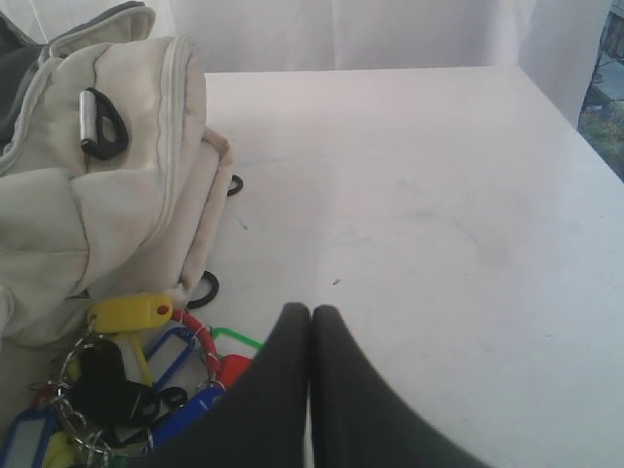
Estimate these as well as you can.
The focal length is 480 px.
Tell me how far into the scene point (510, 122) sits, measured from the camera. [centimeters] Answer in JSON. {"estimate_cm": 54.2}
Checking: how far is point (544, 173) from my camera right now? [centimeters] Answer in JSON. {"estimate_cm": 45.7}
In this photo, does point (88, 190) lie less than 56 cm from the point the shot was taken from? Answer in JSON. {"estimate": true}
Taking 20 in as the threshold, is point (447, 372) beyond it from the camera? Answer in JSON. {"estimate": false}
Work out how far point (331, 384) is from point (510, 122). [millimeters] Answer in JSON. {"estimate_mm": 527}
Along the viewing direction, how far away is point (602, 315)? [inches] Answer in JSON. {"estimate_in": 12.6}
